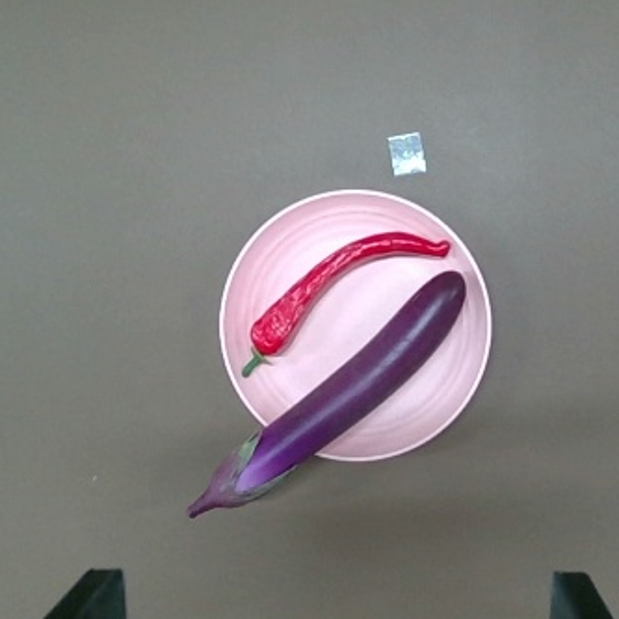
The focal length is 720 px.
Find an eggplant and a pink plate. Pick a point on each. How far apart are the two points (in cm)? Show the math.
Eggplant: at (411, 335), depth ≈ 49.2 cm
Pink plate: at (313, 227), depth ≈ 53.1 cm
Difference in the image plane ≈ 10.6 cm
Depth difference = 53.1 − 49.2 = 3.9 cm
Straight-line distance = √(difference in the image plane² + depth difference²) = √(10.6² + 3.9²) = 11.3 cm
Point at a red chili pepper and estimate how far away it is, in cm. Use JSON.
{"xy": [279, 320], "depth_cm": 52.0}
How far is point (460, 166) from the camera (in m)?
0.537
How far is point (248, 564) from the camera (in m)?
0.562
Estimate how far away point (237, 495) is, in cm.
49.0
